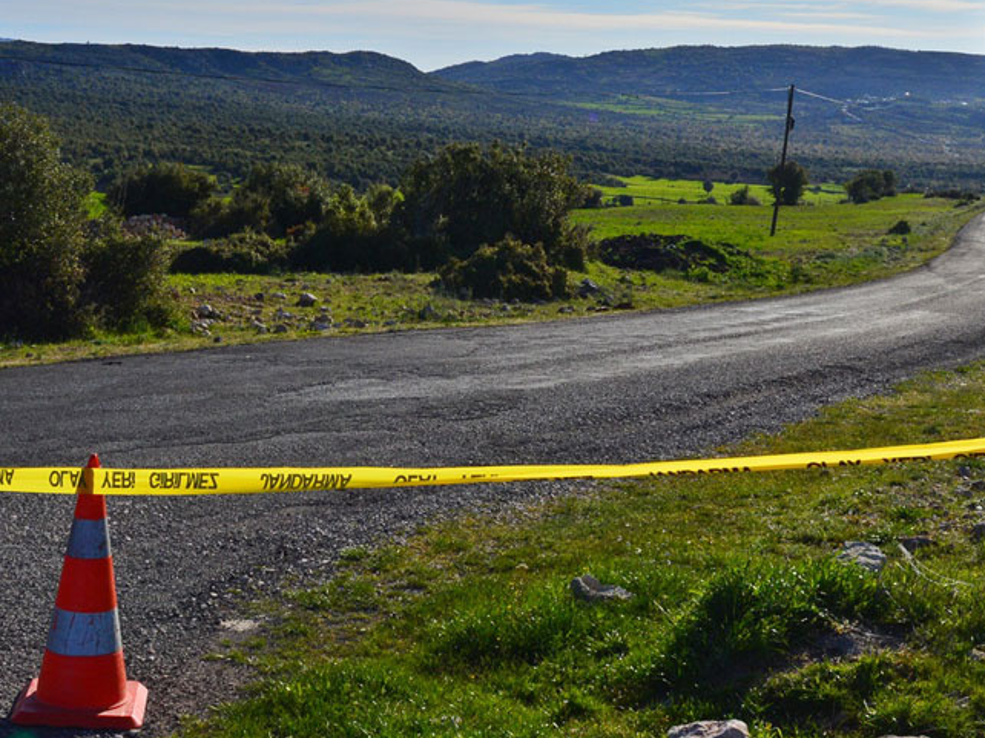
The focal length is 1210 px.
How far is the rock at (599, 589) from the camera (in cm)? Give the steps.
Edges: (571, 579), (629, 598)
Actual size ~ 31.3 cm
Apparent size = sqrt((629 - 571)**2 + (598 - 579)**2) = 61 px
Depth = focal length * actual size / apparent size = 1210 * 31.3 / 61 = 620.9 cm
